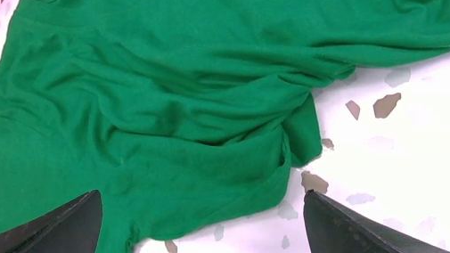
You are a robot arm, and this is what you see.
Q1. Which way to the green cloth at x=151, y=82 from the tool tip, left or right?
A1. Left

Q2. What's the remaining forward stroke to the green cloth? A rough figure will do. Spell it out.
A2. Twelve centimetres

